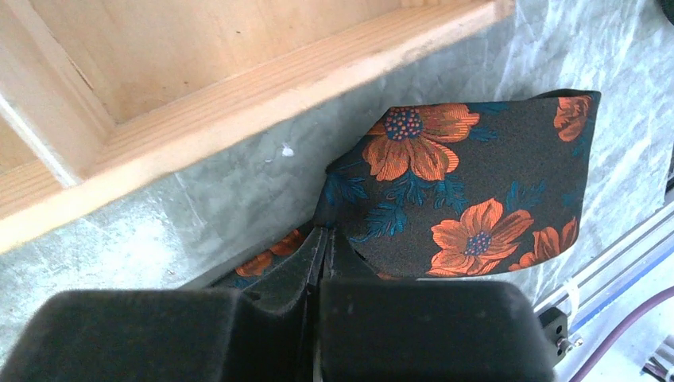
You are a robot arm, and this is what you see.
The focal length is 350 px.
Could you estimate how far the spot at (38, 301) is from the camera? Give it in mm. 119
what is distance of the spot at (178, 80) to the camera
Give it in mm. 107
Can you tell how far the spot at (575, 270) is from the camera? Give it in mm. 270
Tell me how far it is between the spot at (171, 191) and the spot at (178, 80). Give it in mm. 39
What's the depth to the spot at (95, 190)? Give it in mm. 69
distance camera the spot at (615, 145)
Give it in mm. 225
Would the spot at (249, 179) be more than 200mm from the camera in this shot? no
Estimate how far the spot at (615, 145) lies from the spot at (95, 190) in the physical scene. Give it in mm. 279
